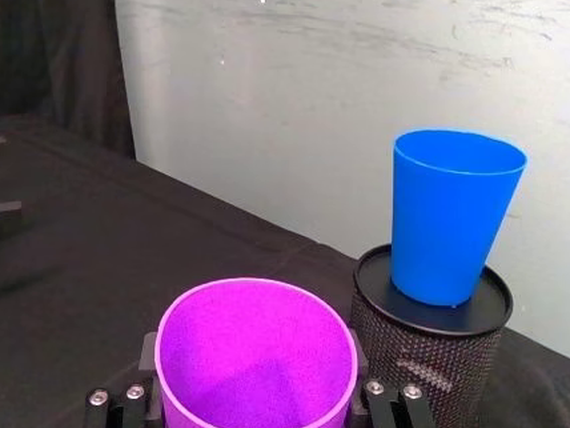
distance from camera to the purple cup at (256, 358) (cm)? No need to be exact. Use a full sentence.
The purple cup at (256, 358) lies at roughly 16 centimetres from the camera.
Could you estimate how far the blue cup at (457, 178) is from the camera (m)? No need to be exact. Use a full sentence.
Seen from the camera, the blue cup at (457, 178) lies at a depth of 0.24 metres.
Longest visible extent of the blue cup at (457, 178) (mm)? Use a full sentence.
Taking its longest dimension, the blue cup at (457, 178) measures about 95 millimetres.
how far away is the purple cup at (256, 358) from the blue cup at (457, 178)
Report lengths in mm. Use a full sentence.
The straight-line distance between the blue cup at (457, 178) and the purple cup at (256, 358) is 137 millimetres.
